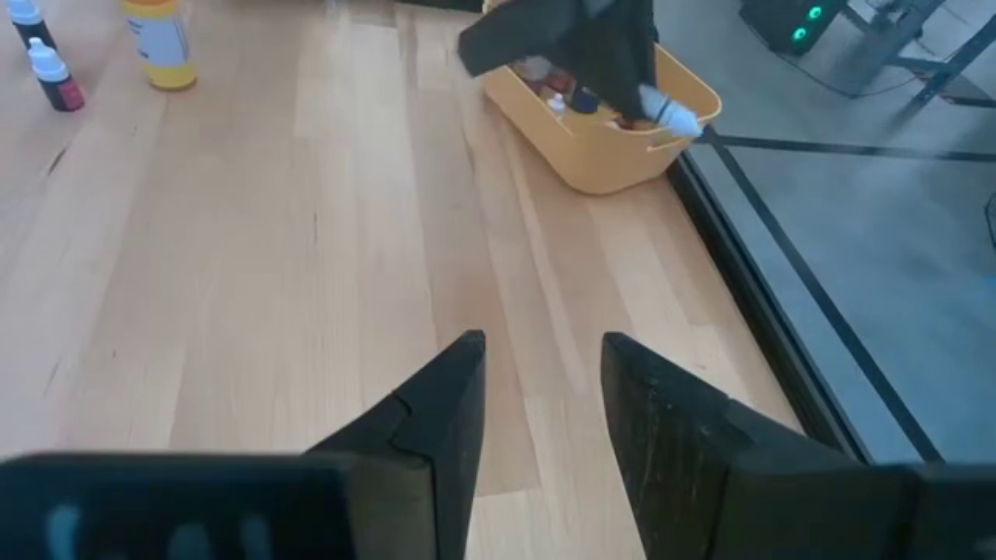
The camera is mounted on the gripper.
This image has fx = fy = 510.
Should the hand be moved left or right to match up with the tiny bottle at pixel (59,87)?
A. left
B. right
Answer: A
In its own camera frame, must the tool tip rise or drop to point straight at the tiny bottle at pixel (59,87)?
A. up
B. down
Answer: A
Report the depth value at the tiny bottle at pixel (59,87).
A. 348 millimetres
B. 748 millimetres
C. 3462 millimetres
D. 1609 millimetres
Answer: A
